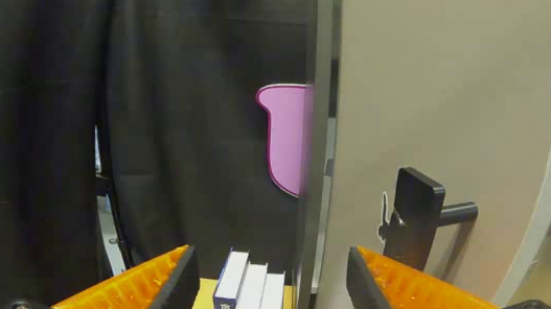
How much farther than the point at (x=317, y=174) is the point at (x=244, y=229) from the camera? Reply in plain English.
Around 0.424 meters, I think.
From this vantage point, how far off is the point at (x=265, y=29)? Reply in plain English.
It's about 0.612 meters away.
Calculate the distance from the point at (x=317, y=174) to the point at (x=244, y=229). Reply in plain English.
Straight line: 0.473 meters.
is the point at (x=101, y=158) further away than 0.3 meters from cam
yes
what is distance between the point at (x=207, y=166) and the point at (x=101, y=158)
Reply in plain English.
approx 0.232 meters
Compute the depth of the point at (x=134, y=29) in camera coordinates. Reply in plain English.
About 0.583 meters.
